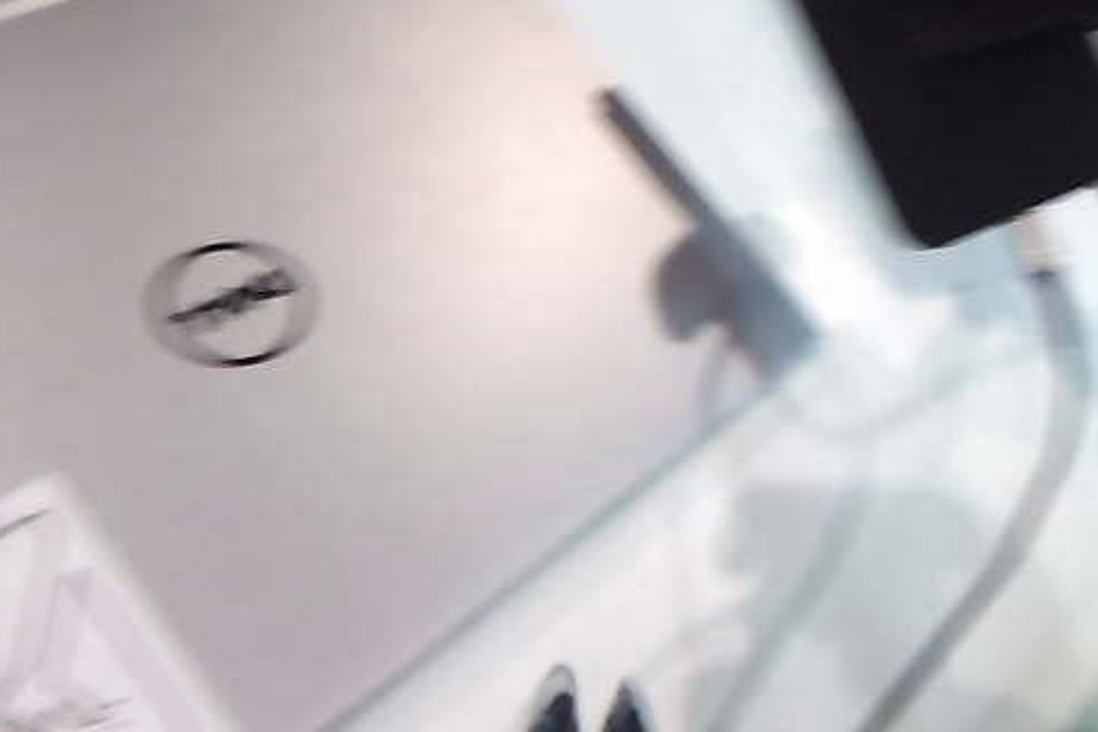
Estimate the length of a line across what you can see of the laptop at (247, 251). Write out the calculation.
Real size: about 22.6 cm
Edges: (54, 8), (511, 583)
Size in pixels = sqrt((511 - 54)^2 + (583 - 8)^2) = 734 px
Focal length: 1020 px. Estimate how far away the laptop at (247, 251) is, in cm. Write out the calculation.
Depth = focal length * real size / size in pixels = 1020 * 22.6 / 734 = 31.4 cm
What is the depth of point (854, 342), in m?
0.398
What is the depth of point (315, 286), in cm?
31.0
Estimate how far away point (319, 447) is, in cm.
29.1
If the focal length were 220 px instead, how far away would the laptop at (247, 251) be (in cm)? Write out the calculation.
Depth = focal length * real size / size in pixels = 220 * 22.6 / 734 = 6.8 cm
